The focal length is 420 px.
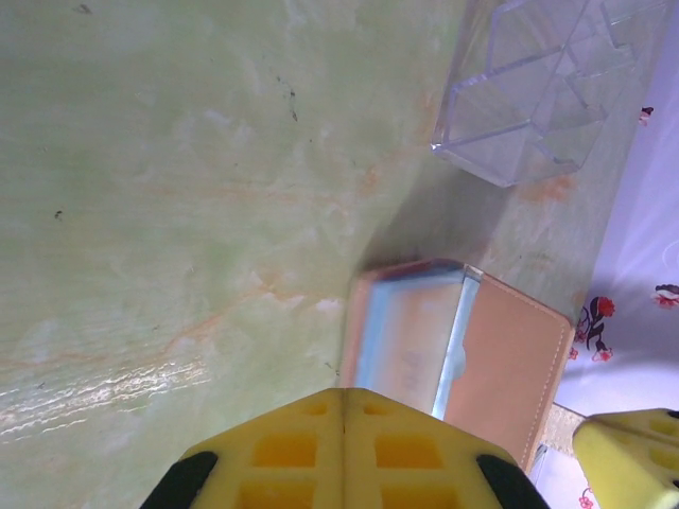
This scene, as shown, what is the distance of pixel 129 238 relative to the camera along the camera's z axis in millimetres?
115

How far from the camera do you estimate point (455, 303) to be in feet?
0.694

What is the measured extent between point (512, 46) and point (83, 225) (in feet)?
0.824

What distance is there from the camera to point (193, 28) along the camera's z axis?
0.113 meters

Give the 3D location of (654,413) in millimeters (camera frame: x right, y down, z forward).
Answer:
(135, 68, 177)

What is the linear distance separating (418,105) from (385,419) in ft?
0.520

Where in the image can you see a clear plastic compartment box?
(537,80)

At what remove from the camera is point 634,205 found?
2.019ft

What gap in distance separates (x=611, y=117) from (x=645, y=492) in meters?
0.439

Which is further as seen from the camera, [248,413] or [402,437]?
[248,413]

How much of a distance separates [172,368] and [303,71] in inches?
4.29

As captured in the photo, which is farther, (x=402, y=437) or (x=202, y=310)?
(x=202, y=310)

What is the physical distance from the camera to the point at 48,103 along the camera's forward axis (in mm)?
94

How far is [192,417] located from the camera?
147mm

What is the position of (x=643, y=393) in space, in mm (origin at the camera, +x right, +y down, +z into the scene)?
(453, 208, 614)

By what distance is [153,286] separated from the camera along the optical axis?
12.4 centimetres

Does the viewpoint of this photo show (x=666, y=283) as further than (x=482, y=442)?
Yes

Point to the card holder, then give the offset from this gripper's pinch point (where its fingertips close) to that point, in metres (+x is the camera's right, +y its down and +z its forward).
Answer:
(510,354), offset (0.082, 0.019, 0.106)

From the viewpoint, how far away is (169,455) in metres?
0.143
